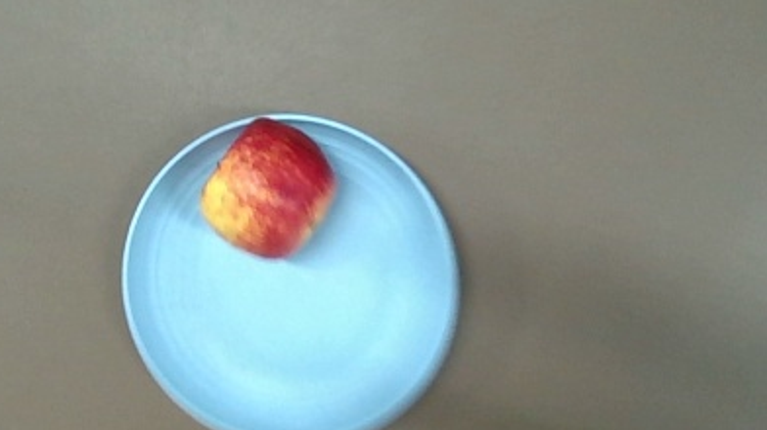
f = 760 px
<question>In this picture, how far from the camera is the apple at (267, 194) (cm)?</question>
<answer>About 39 cm</answer>
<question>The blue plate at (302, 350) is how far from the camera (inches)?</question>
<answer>About 19 in</answer>
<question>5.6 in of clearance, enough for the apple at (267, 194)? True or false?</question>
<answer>True</answer>
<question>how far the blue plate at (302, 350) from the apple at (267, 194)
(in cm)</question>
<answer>About 12 cm</answer>
